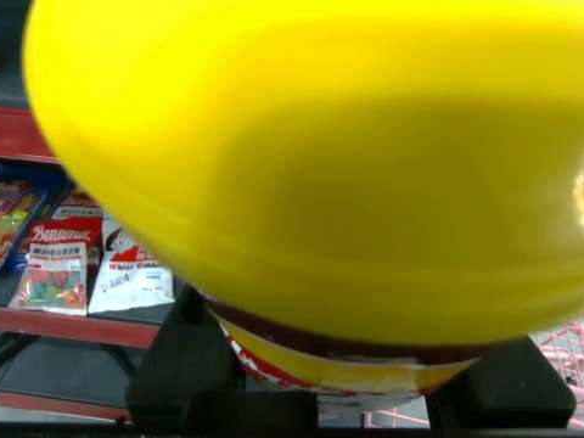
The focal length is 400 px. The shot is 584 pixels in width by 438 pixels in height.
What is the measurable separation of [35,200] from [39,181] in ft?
0.155

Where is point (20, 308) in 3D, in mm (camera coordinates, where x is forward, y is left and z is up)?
(656, 448, -148)

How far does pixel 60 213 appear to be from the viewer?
73.2 centimetres

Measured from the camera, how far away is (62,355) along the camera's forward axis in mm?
1016

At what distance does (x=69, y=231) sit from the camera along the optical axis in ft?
2.289

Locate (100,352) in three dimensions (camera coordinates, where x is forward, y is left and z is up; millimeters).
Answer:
(1019, 491, -343)

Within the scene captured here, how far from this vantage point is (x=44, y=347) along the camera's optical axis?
1.023 m

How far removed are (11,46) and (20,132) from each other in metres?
0.112

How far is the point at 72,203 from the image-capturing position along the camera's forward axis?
29.63 inches

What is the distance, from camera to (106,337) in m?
0.673

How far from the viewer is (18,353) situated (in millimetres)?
1015

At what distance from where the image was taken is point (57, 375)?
3.271ft

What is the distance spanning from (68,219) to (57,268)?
0.309ft

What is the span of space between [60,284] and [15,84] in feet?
1.420

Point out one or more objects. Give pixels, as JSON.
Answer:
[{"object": "yellow-lidded can", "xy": [366, 158]}]
